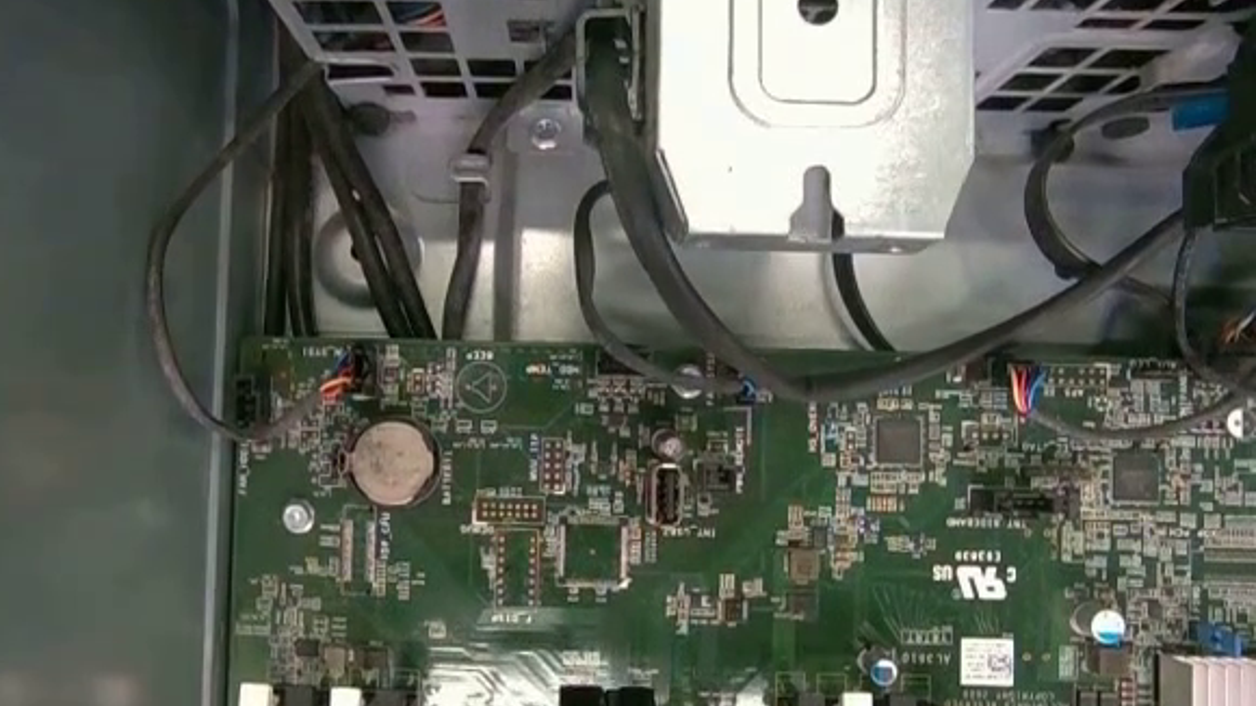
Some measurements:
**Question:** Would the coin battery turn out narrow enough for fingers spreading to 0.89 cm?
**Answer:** No.

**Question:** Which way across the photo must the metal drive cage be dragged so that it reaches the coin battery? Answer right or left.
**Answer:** Left.

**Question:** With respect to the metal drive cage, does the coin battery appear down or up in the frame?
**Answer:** Down.

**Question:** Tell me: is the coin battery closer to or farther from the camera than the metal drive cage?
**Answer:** Farther.

